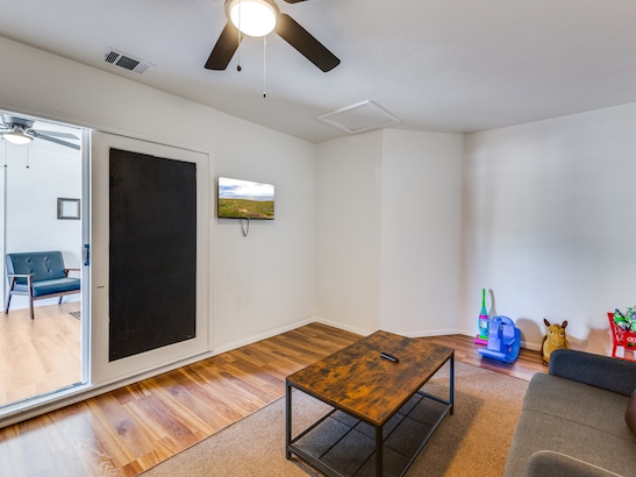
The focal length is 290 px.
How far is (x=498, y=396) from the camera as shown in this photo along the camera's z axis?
2326 millimetres

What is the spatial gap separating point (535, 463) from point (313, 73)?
2.58 meters

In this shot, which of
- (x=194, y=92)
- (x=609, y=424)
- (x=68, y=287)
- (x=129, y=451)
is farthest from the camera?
(x=68, y=287)

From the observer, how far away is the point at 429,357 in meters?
2.02

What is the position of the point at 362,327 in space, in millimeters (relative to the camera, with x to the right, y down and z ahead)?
(582, 1152, 3806)

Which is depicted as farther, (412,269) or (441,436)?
(412,269)

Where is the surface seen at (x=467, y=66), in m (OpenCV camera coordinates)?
(1.13, -1.29, 2.17)

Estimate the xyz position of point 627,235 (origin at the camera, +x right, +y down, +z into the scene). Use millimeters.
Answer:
(2969, -28, 2732)

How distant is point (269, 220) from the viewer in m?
3.69

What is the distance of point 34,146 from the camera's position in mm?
4771

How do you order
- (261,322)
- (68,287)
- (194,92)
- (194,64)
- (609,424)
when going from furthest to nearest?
(68,287) → (261,322) → (194,92) → (194,64) → (609,424)

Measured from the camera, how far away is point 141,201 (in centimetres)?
259

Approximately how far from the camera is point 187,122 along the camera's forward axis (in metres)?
2.87

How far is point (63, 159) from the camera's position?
5.13 m

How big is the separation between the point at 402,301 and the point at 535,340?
1.48 m

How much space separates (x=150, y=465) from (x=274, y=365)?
1335 mm

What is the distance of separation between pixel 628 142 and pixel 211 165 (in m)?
4.07

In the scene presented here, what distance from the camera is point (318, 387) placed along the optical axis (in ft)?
5.38

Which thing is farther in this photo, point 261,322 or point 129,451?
point 261,322

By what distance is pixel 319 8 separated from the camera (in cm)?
163

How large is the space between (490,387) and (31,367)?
13.4 ft

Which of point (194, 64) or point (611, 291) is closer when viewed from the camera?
point (194, 64)

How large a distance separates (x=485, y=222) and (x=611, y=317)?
145 cm
